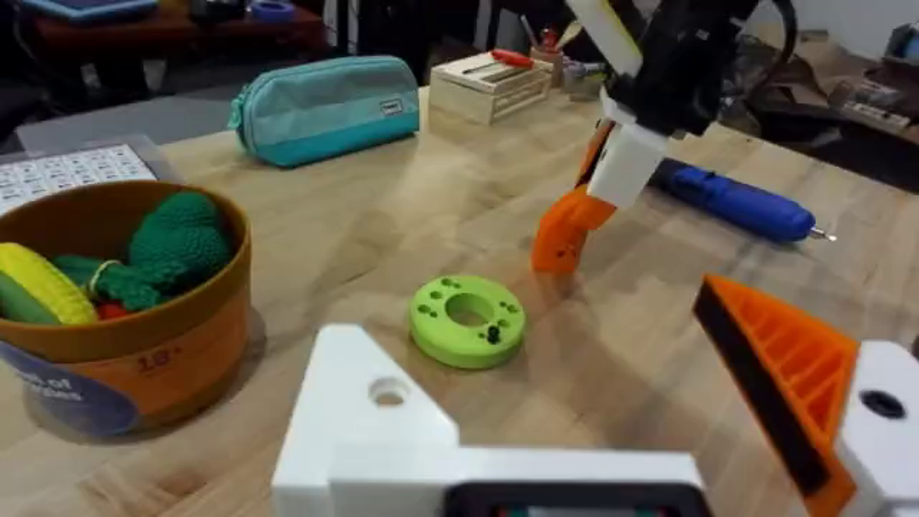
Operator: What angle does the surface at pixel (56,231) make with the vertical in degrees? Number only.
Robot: 6
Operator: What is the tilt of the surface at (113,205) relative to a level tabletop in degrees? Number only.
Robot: 82
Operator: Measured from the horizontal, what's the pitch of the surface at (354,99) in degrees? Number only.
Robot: 74
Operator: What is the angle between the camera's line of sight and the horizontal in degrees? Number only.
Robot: 36
